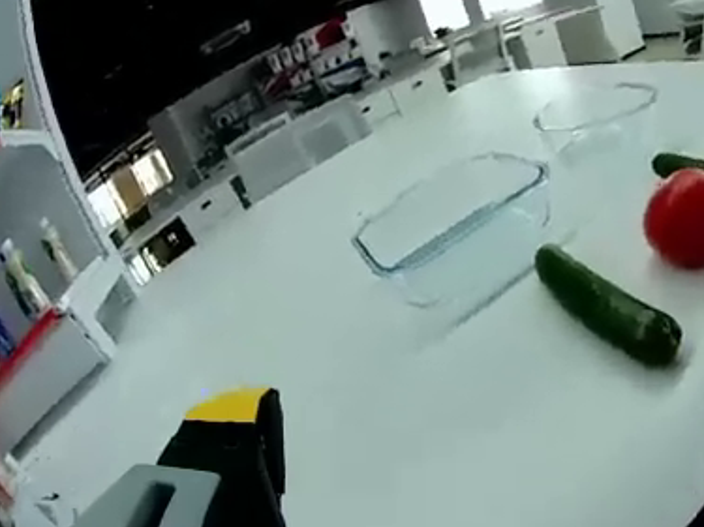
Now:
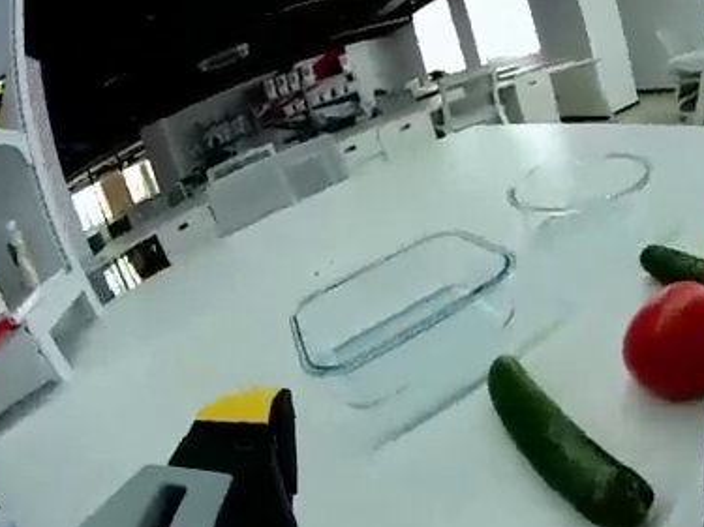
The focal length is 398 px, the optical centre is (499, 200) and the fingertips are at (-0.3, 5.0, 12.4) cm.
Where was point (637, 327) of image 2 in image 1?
[653, 207]
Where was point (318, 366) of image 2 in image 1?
[384, 268]
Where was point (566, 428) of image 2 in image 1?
[606, 287]
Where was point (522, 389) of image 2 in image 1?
[566, 265]
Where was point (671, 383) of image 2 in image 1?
[684, 252]
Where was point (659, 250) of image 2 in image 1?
[668, 157]
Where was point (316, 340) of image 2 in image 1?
[378, 252]
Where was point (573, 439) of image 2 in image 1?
[613, 294]
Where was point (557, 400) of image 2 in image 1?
[596, 270]
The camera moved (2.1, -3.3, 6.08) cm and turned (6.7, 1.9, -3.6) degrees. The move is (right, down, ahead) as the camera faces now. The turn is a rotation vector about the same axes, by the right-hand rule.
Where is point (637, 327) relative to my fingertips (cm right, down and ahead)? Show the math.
Same point in image 1: (653, 207)
Lens distortion: too large to triangulate
Estimated depth: about 21.7 cm
Right of the camera: about 8.1 cm
Down from the camera: about 7.5 cm
From the fingertips = (right, down, depth) - fingertips = (8.1, 7.5, 21.7) - (-0.3, 5.0, 12.4) = (8.4, 2.5, 9.3) cm
Would closing now pinch that exact spot? no
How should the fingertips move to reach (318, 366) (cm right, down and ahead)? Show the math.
Same point in image 1: (384, 268)
Lens distortion: too large to triangulate
Estimated depth: about 24.2 cm
Right of the camera: about -12.8 cm
Down from the camera: about 11.8 cm
From the fingertips = (right, down, depth) - fingertips = (-12.8, 11.8, 24.2) - (-0.3, 5.0, 12.4) = (-12.5, 6.8, 11.8) cm
Would closing now pinch that exact spot? no
